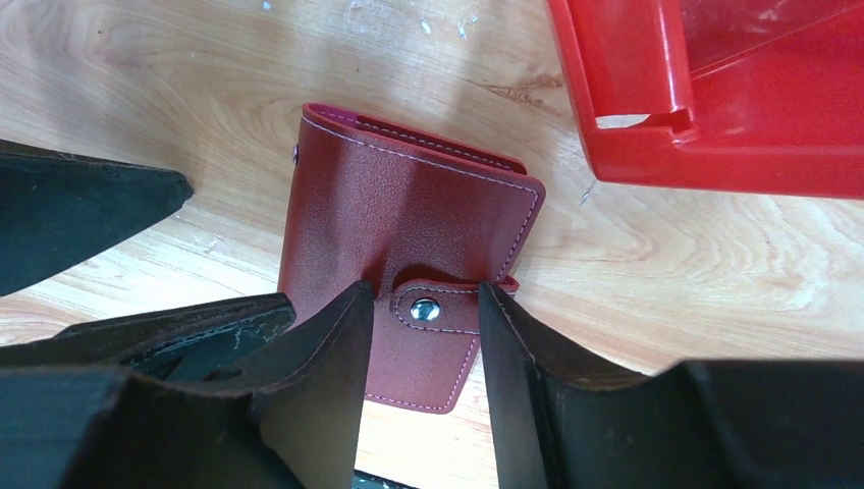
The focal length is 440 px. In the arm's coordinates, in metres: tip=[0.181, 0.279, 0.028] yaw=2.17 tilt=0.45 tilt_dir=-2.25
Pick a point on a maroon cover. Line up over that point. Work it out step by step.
Maroon cover: at (412, 206)
Spot straight below the gripper: (410, 295)
Error right in the picture ≈ 0.002 m
Error up in the picture ≈ 0.031 m
Picture right, in the arm's axes = (cos(yaw), sin(yaw)) = (cos(2.17), sin(2.17)) = (-0.564, 0.826)
Picture up, in the arm's axes = (-sin(yaw), cos(yaw)) = (-0.826, -0.564)
Move = error right * picture right + error up * picture up = 0.002 * (-0.564, 0.826) + 0.031 * (-0.826, -0.564) = (-0.027, -0.016) m
Goal = tip + move = (0.181, 0.279) + (-0.027, -0.016) = (0.154, 0.263) m
Distance to move = sqrt((-0.027)^2 + (-0.016)^2) = 0.031 m
Lined up already (within 0.02 m)? 0.031 >= 0.02, so no
